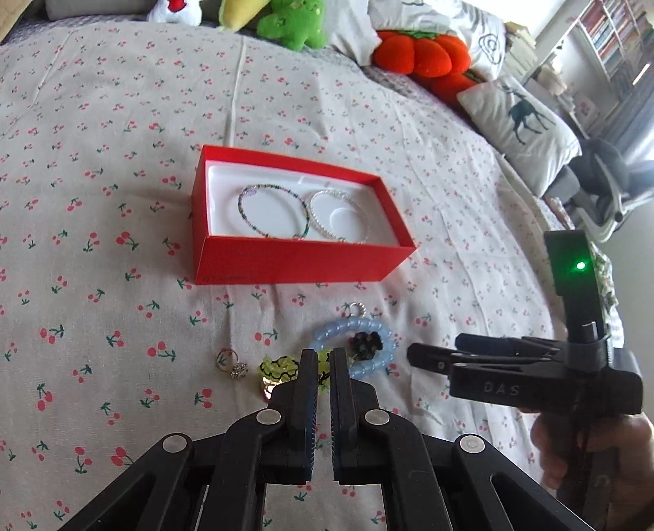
farthest of pixel (547, 352) and pixel (581, 344): pixel (547, 352)
pixel (547, 352) → pixel (305, 112) length (cm): 41
viewer distance to pixel (264, 315) (cm): 22
depth of pixel (475, 160) (cm): 57
